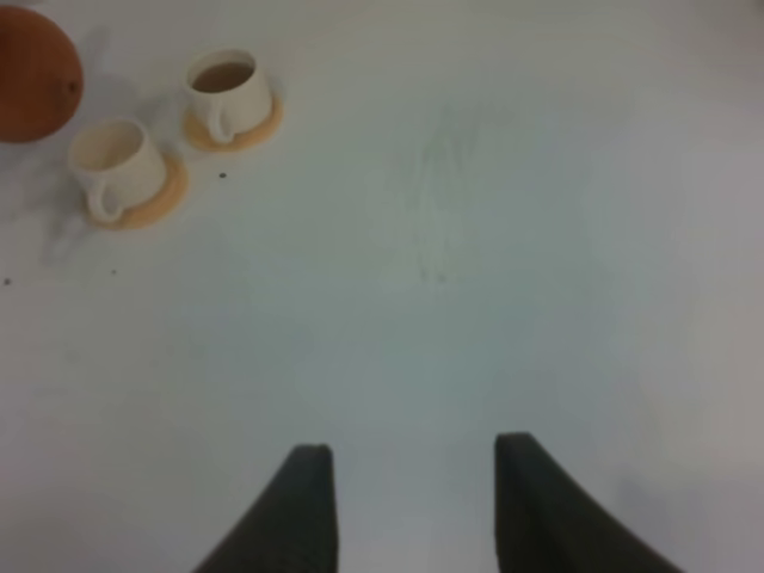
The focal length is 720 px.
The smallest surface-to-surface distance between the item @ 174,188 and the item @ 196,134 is 2 cm.
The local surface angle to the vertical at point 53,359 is 90°.
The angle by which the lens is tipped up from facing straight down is 38°.
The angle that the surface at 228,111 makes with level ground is 86°.
